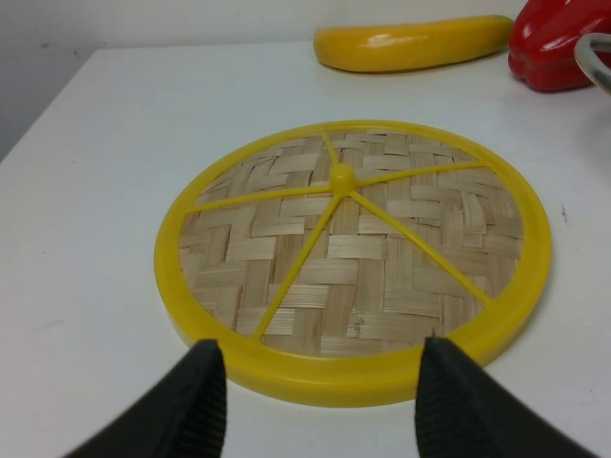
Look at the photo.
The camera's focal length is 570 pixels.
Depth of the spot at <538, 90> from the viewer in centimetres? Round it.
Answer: 44
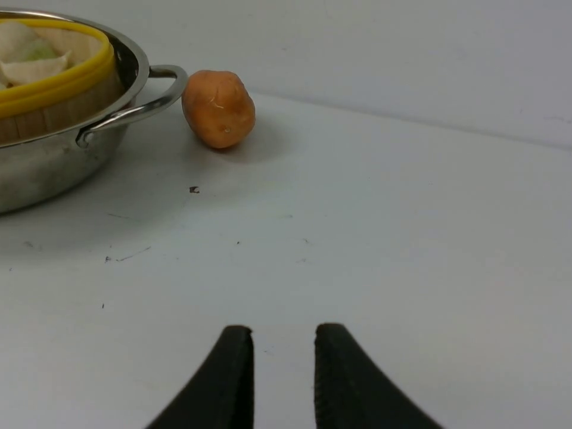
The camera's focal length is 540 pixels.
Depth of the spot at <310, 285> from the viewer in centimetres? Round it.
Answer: 35
